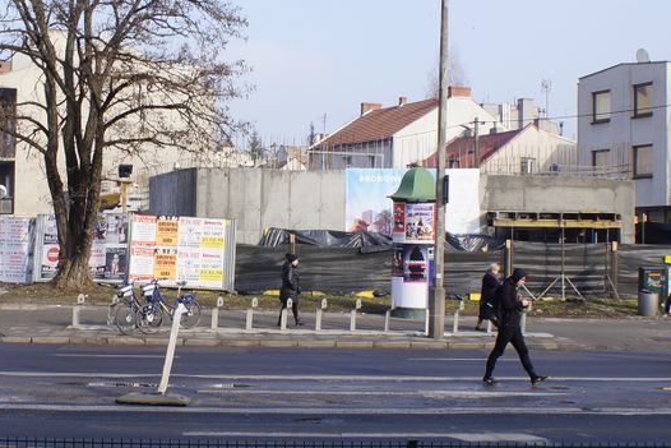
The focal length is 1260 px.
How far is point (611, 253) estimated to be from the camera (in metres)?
37.9

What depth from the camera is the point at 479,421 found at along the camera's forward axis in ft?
47.2

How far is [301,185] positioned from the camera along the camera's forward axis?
51.4m

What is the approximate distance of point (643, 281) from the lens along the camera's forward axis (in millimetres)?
35649

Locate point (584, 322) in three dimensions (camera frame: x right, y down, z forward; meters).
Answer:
(6.37, 2.52, 32.78)

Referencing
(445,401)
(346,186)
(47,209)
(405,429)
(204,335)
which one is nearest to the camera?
(405,429)

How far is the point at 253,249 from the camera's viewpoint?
39735mm

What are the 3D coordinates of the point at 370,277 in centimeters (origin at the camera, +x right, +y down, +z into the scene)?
(106, 165, 3899)

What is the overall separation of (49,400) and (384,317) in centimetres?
1787

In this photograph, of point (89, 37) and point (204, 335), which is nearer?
point (204, 335)

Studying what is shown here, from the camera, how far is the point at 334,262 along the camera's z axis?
39.2 m

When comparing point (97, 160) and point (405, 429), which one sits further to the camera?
point (97, 160)

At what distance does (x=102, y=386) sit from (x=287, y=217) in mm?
34638

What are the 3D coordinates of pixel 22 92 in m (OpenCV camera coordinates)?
(-17.47, -7.33, 69.10)

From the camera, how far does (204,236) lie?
91.8 feet

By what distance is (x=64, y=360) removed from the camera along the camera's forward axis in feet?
66.9

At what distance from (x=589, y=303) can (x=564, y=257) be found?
1.73 m

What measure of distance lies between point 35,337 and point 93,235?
49.6ft

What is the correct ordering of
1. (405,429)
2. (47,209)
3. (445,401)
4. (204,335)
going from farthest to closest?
(47,209) → (204,335) → (445,401) → (405,429)

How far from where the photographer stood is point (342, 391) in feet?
56.9

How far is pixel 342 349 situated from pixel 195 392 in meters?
8.84

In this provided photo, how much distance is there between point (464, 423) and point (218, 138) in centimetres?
2471

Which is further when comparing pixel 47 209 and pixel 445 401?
pixel 47 209
